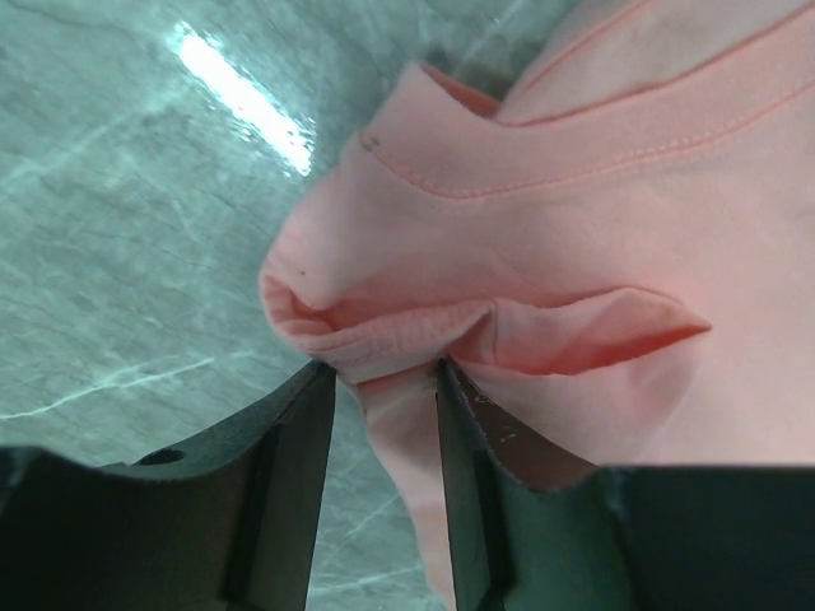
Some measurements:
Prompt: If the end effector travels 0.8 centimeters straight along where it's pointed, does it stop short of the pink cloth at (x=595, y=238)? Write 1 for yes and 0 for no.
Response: 1

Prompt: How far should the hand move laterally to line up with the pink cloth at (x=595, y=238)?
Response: It's 0.06 meters right.

